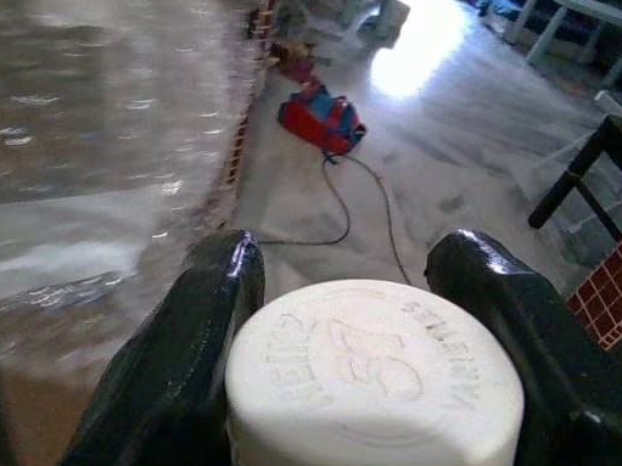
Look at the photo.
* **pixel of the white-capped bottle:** column 371, row 391
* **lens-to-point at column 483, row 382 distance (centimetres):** 6.2
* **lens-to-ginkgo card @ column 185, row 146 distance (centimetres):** not visible
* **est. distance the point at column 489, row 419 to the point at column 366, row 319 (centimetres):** 2.0
